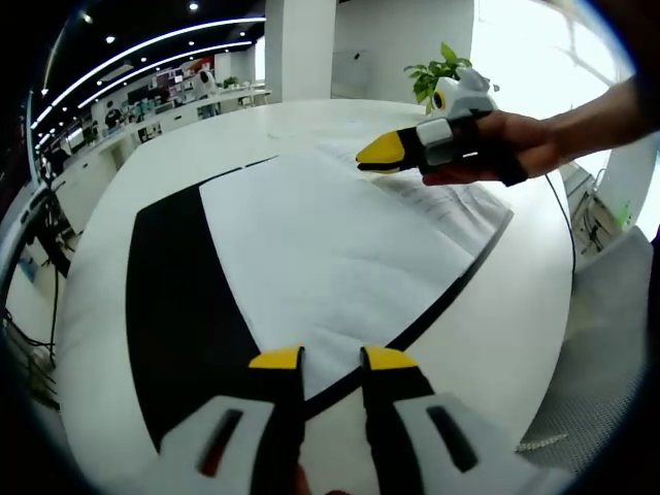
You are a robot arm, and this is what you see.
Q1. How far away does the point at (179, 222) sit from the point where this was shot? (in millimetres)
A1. 206

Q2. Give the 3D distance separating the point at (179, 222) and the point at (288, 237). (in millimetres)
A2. 141

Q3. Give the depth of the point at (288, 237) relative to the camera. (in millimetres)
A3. 189

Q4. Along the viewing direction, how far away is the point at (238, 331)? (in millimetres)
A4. 129

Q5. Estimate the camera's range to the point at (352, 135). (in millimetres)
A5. 431

